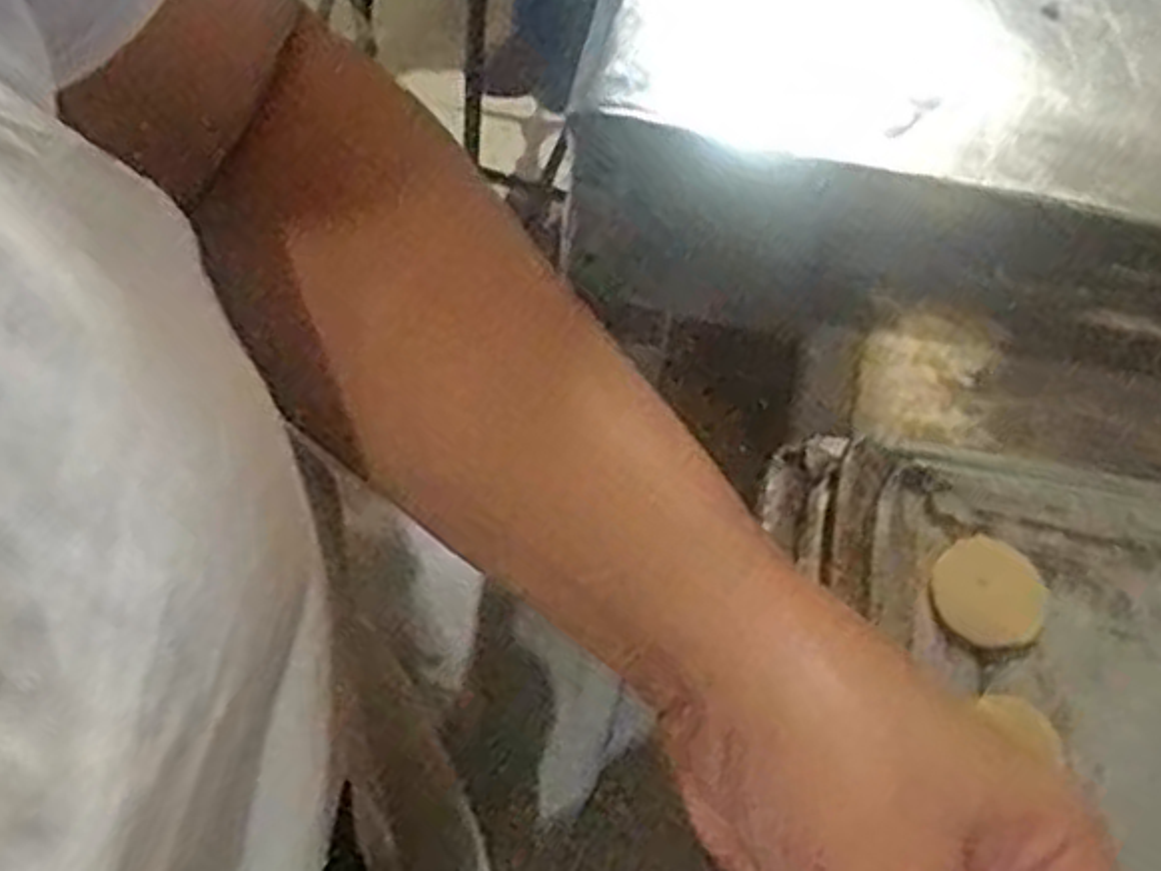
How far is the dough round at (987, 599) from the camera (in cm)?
34.1
